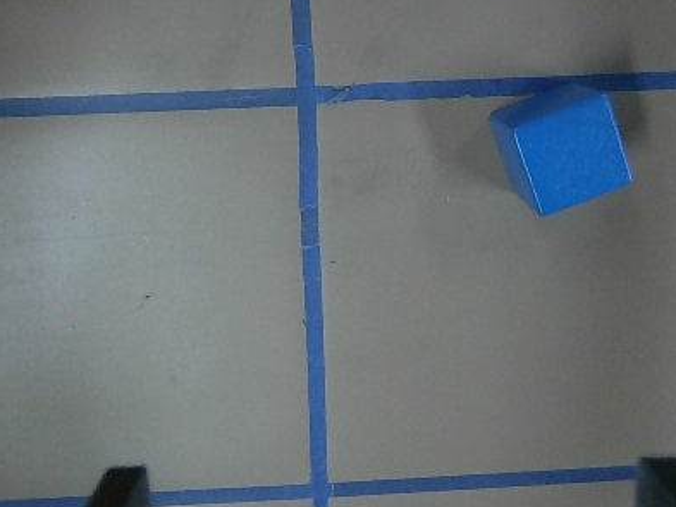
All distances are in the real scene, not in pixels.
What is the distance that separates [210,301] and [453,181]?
15.3 centimetres

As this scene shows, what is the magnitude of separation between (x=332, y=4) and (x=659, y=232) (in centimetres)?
22.6

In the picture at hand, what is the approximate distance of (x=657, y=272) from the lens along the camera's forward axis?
462 millimetres

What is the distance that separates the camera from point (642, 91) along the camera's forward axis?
1.406ft

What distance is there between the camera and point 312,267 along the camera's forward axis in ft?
1.480

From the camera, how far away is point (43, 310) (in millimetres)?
451

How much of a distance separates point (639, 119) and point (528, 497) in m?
0.239

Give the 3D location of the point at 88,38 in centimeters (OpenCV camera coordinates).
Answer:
(-13.0, -11.2, 40.7)

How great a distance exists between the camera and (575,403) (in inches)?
19.10

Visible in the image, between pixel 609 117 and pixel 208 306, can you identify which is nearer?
pixel 609 117

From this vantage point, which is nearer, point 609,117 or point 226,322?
point 609,117

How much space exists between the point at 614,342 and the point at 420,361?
0.115 meters

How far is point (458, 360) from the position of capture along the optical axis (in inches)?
18.63

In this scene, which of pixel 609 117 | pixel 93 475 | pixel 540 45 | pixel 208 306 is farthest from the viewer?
pixel 93 475

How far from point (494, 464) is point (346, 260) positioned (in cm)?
16.0

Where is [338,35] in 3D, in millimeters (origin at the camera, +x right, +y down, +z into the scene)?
(0, -115, 412)

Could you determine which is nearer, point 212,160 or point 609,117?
point 609,117

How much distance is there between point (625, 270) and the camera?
1.511 ft

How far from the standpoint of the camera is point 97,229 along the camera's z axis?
1.439 ft

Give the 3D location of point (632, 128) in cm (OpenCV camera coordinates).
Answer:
(16.2, -6.9, 43.5)

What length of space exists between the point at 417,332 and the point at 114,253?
0.583ft

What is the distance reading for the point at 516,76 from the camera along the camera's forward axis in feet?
1.388

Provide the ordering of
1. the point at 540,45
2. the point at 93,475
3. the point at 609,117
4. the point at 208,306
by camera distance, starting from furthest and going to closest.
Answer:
the point at 93,475
the point at 208,306
the point at 540,45
the point at 609,117
